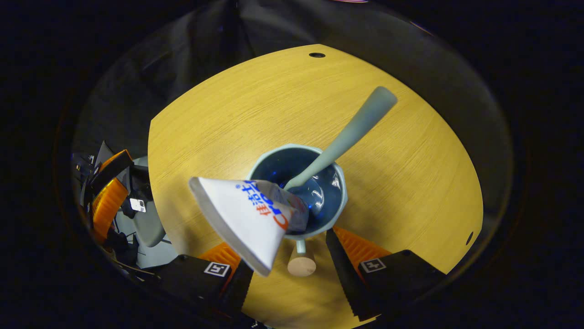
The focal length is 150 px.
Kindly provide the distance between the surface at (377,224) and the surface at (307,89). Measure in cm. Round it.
About 34 centimetres.
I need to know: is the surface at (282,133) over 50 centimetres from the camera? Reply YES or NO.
NO.
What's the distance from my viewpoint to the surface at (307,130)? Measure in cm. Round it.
About 25 centimetres.
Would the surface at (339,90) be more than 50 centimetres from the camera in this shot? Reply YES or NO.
NO.
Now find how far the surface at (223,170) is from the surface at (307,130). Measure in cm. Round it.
About 17 centimetres.
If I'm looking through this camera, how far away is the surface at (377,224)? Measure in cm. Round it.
About 19 centimetres.
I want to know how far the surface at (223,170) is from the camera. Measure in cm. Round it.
About 24 centimetres.
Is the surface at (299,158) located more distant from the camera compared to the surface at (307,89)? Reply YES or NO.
NO.
